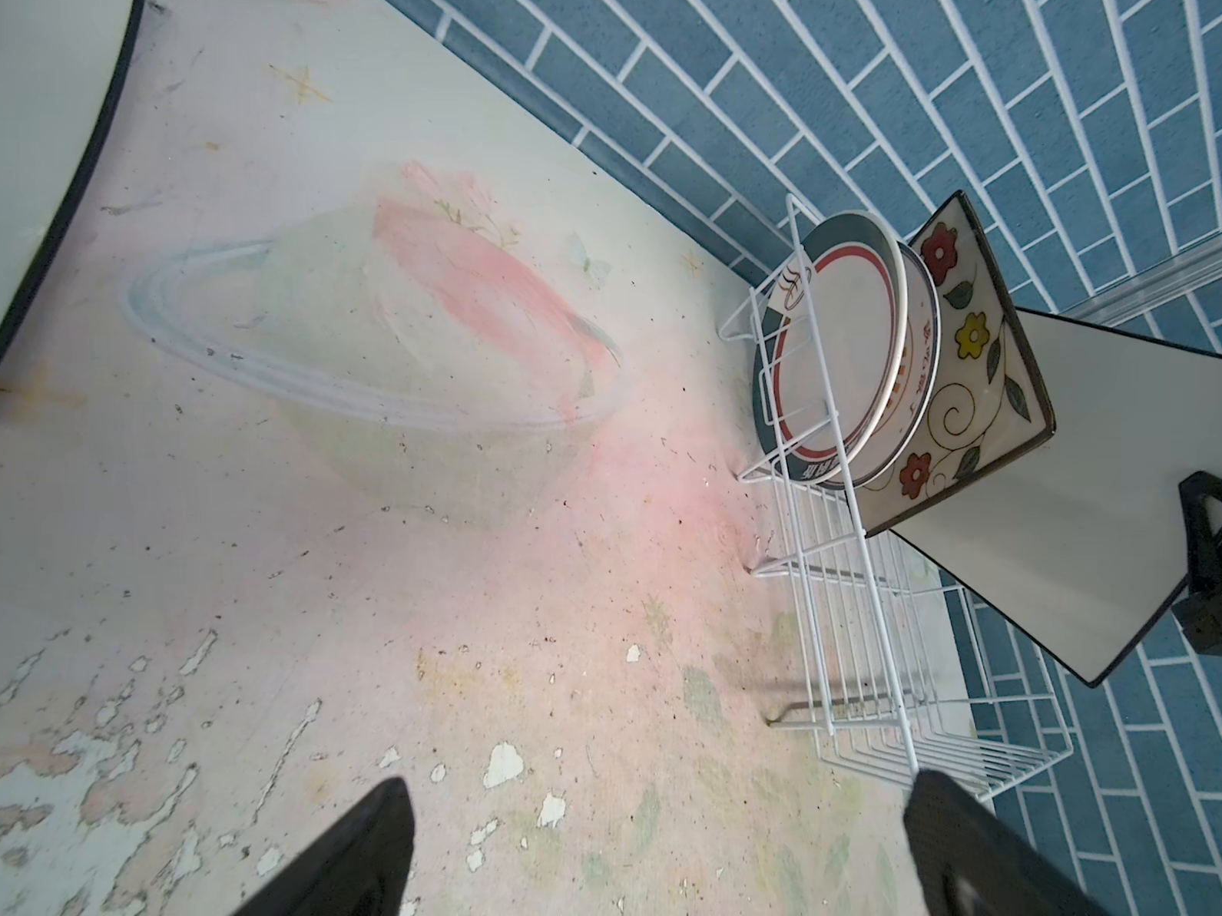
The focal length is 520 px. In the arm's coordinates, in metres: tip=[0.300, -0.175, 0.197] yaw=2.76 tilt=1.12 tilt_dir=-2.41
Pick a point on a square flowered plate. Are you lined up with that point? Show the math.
Square flowered plate: pixel (988, 408)
Where the gripper would land if it went straight down: (365, 773)
Offset right in the image: about 0.311 m
Offset up in the image: about 0.219 m
Image right, in the arm's axes = (cos(yaw), sin(yaw)) = (cos(2.76), sin(2.76)) = (-0.928, 0.372)
Image up, in the arm's axes = (-sin(yaw), cos(yaw)) = (-0.372, -0.928)
Move = offset right * image right + offset up * image up = 0.311 * (-0.928, 0.372) + 0.219 * (-0.372, -0.928) = (-0.370, -0.088) m
New position = tip + move = (0.300, -0.175) + (-0.370, -0.088) = (-0.070, -0.263) m
Length of the move = sqrt((-0.370)^2 + (-0.088)^2) = 0.380 m
Lined up (within 0.02 m)? 0.380 >= 0.02, so no
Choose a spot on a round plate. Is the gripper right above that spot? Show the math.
Round plate: pixel (912, 389)
Where the gripper would land if it went straight down: (365, 773)
Offset right in the image: about 0.258 m
Offset up in the image: about 0.224 m
Image right, in the arm's axes = (cos(yaw), sin(yaw)) = (cos(2.76), sin(2.76)) = (-0.928, 0.372)
Image up, in the arm's axes = (-sin(yaw), cos(yaw)) = (-0.372, -0.928)
Move = offset right * image right + offset up * image up = 0.258 * (-0.928, 0.372) + 0.224 * (-0.372, -0.928) = (-0.323, -0.112) m
New position = tip + move = (0.300, -0.175) + (-0.323, -0.112) = (-0.023, -0.287) m
Length of the move = sqrt((-0.323)^2 + (-0.112)^2) = 0.342 m
Lined up (within 0.02 m)? 0.342 >= 0.02, so no
